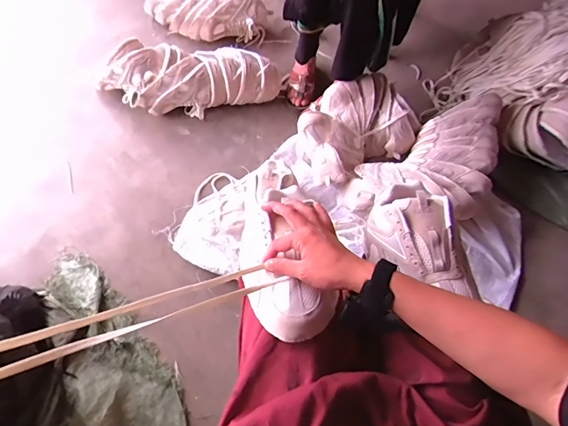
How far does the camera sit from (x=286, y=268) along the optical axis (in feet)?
1.72

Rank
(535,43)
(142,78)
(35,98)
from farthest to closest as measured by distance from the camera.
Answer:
1. (35,98)
2. (142,78)
3. (535,43)

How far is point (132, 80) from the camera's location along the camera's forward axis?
121.4 centimetres

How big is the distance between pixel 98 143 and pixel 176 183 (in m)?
0.31

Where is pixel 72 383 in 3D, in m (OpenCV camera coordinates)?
(-0.483, 0.391, 0.907)

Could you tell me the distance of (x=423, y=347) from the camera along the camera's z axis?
1.628ft

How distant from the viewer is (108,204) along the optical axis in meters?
1.16

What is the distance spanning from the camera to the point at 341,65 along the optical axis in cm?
116.0

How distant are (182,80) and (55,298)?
0.71 m

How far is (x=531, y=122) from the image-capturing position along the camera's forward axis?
98.2 centimetres

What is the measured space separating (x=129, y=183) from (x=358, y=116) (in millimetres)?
704

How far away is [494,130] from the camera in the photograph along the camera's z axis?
1.00m

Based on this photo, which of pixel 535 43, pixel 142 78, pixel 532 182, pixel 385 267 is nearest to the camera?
pixel 385 267

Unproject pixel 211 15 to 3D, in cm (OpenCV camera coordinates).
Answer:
(-24.9, -68.3, 136.9)

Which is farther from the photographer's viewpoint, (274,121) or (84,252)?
(274,121)

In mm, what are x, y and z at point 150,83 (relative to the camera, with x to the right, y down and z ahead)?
(-413, -402, 1226)

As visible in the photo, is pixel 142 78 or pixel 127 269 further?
pixel 142 78

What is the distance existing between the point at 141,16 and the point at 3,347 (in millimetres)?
1480

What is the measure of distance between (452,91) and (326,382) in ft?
3.40

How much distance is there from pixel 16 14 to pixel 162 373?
1.61 metres

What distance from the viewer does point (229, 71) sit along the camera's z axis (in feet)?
4.02

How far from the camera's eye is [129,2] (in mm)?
1570

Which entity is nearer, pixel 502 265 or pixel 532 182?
pixel 502 265
